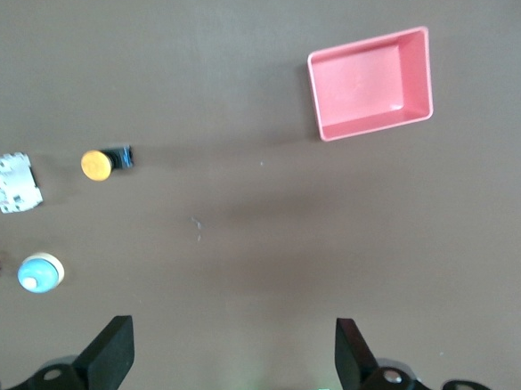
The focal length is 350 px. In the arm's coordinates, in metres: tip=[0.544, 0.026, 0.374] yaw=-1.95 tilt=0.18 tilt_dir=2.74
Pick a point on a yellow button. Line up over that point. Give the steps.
Yellow button: pixel (101, 163)
Spot straight below the gripper: (251, 167)
Offset right in the image ≈ -0.193 m
Offset up in the image ≈ 0.023 m
Image right, in the arm's axes = (cos(yaw), sin(yaw)) = (cos(-1.95), sin(-1.95)) = (-0.370, -0.929)
Image up, in the arm's axes = (-sin(yaw), cos(yaw)) = (0.929, -0.370)
Move = offset right * image right + offset up * image up = -0.193 * (-0.370, -0.929) + 0.023 * (0.929, -0.370) = (0.093, 0.171) m
Target = tip + move = (0.544, 0.026) + (0.093, 0.171) = (0.637, 0.197) m
Length of the move = sqrt(0.093^2 + 0.171^2) = 0.195 m
Lined up before moving (within 0.02 m)? 0.195 >= 0.02, so no
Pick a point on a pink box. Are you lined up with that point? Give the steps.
Pink box: pixel (371, 83)
Spot straight below the gripper: (251, 167)
Offset right in the image ≈ 0.171 m
Offset up in the image ≈ 0.121 m
Image right, in the arm's axes = (cos(yaw), sin(yaw)) = (cos(-1.95), sin(-1.95)) = (-0.370, -0.929)
Image up, in the arm's axes = (-sin(yaw), cos(yaw)) = (0.929, -0.370)
Move = offset right * image right + offset up * image up = 0.171 * (-0.370, -0.929) + 0.121 * (0.929, -0.370) = (0.049, -0.204) m
Target = tip + move = (0.544, 0.026) + (0.049, -0.204) = (0.593, -0.178) m
Length of the move = sqrt(0.049^2 + (-0.204)^2) = 0.210 m
Lined up (within 0.02 m)? 0.210 >= 0.02, so no
